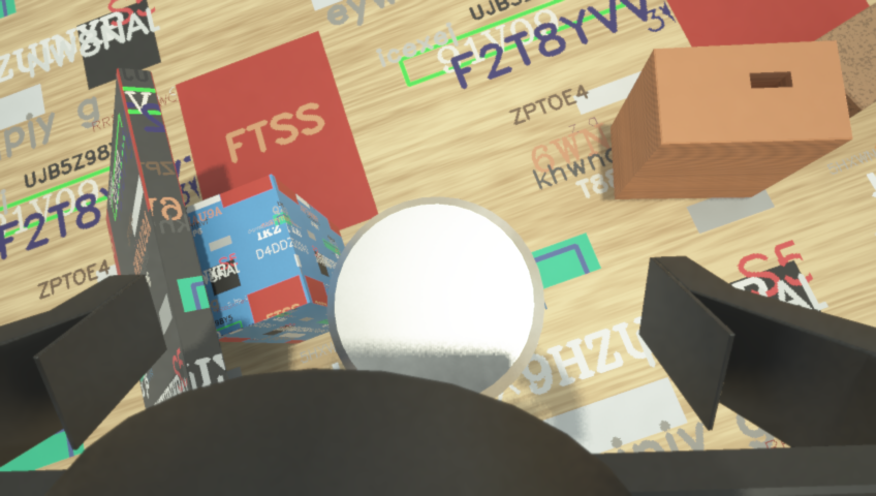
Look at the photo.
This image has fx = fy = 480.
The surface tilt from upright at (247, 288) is 90 degrees.
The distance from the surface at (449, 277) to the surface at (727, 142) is 12.9 centimeters.
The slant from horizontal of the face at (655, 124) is 89 degrees.
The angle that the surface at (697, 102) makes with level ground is 0 degrees.
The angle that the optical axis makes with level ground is 77 degrees.
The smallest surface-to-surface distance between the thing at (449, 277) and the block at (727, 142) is 7.5 centimeters.
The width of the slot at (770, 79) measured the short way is 0.7 centimeters.
